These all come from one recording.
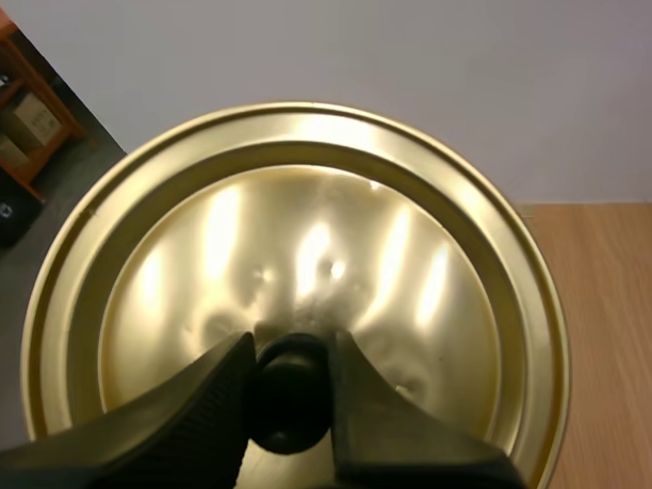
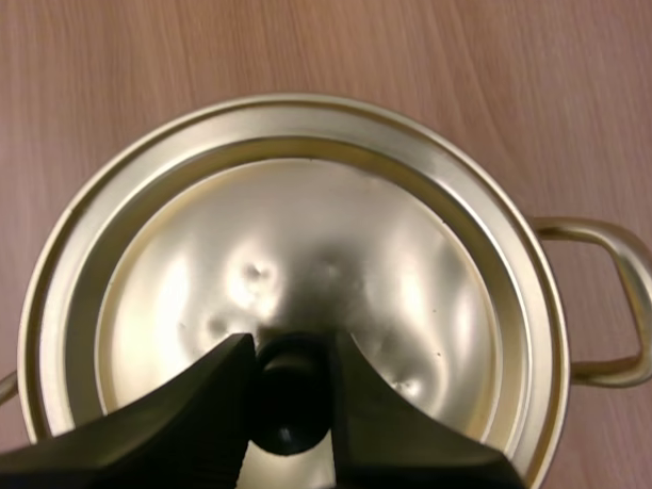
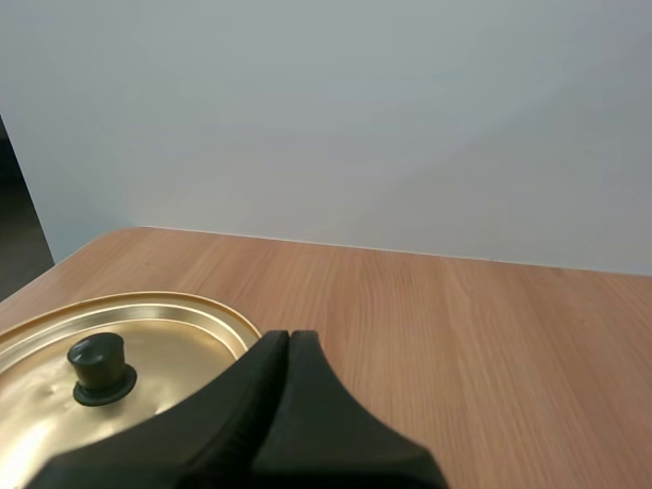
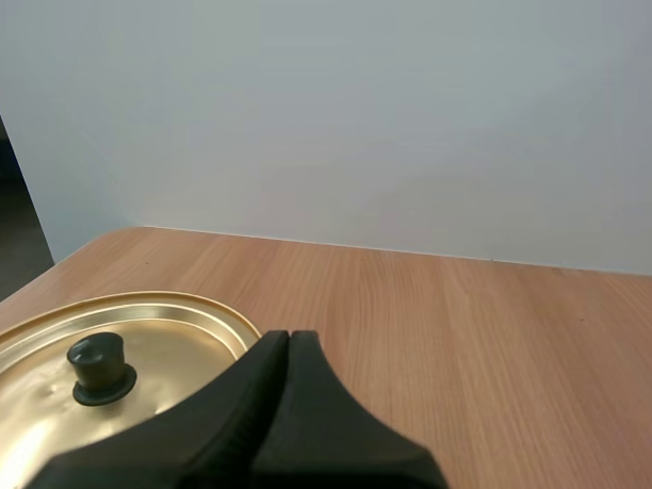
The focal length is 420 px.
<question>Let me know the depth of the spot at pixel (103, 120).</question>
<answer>It's roughly 471mm from the lens.</answer>
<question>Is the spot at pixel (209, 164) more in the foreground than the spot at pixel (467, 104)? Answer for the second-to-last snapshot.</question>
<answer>no</answer>
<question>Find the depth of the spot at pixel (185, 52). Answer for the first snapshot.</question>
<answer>About 400mm from the camera.</answer>
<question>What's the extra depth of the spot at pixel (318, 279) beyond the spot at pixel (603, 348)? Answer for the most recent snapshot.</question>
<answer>Around 85mm, I think.</answer>
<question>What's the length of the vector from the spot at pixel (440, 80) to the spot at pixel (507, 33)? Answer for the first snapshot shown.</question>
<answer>My estimate is 66mm.</answer>
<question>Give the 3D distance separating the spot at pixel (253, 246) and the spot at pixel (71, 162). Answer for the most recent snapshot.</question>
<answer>I'd say 244mm.</answer>
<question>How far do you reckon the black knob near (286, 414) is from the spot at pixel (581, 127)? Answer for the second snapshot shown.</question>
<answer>Around 188mm, point to point.</answer>
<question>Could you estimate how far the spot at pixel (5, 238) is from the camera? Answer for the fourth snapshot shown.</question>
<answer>Roughly 1920mm.</answer>
